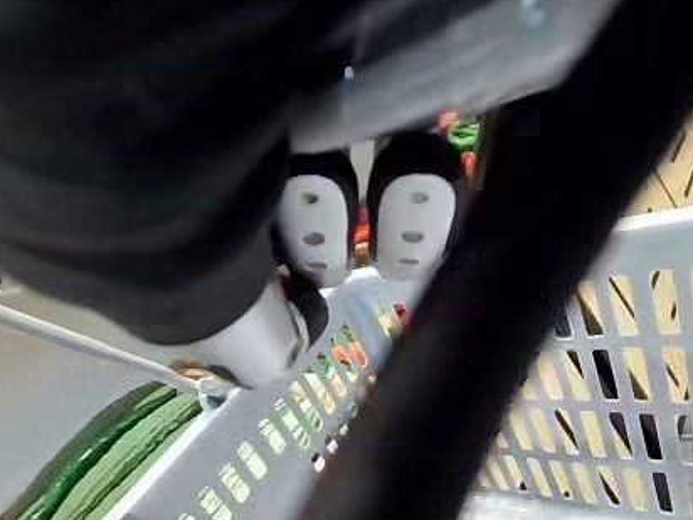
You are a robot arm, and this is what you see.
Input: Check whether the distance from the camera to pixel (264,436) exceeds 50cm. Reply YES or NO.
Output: NO
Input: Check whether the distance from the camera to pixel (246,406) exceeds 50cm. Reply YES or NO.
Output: NO
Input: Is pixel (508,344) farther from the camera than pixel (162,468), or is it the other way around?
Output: Pixel (162,468)
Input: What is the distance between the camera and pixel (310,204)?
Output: About 9.3cm
